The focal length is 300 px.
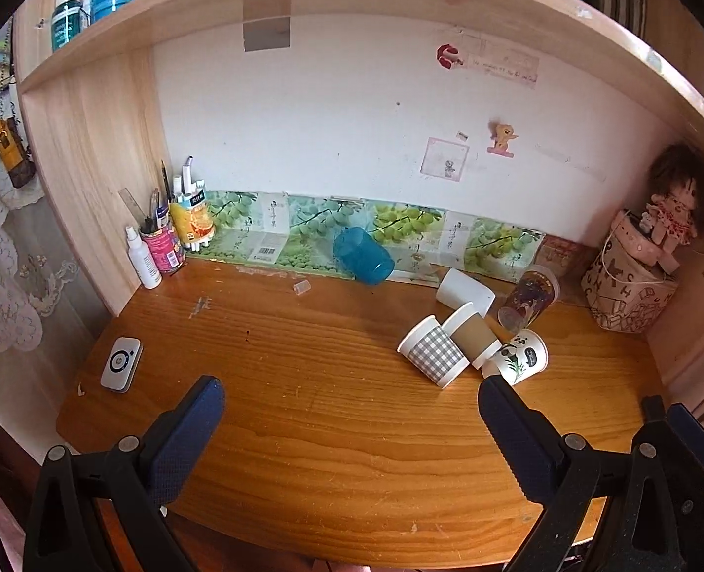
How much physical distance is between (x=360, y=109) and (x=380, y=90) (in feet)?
0.152

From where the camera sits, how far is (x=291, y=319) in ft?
1.527

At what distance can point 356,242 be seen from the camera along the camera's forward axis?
0.520 metres

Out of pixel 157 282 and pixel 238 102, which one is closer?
pixel 238 102

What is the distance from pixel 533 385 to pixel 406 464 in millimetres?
235

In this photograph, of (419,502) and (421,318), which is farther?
(421,318)

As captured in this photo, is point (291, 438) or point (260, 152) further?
point (260, 152)

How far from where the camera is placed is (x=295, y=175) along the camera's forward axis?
52.5cm

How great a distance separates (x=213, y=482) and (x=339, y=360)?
0.241 metres

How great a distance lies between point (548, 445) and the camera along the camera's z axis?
6.3cm

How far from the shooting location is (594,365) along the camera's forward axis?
410mm

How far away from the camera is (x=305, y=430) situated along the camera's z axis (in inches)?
13.47

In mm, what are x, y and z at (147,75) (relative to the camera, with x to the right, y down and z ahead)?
(-377, -392, 362)

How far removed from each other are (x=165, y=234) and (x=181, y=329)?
0.184 meters

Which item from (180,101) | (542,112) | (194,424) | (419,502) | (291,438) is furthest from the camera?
(180,101)

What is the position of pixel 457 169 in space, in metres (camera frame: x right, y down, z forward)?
(0.179, -0.199, 0.470)

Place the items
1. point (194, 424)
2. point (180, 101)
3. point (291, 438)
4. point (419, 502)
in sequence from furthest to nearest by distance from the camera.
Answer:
1. point (180, 101)
2. point (291, 438)
3. point (419, 502)
4. point (194, 424)

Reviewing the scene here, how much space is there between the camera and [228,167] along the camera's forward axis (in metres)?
0.524

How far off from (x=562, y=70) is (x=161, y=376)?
0.781 metres

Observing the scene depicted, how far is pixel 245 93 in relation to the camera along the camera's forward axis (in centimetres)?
41.8

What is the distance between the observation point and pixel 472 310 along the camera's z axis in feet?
1.337

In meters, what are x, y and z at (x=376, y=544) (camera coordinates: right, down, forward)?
(0.028, 0.283, 0.243)

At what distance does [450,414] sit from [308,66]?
1.805 feet
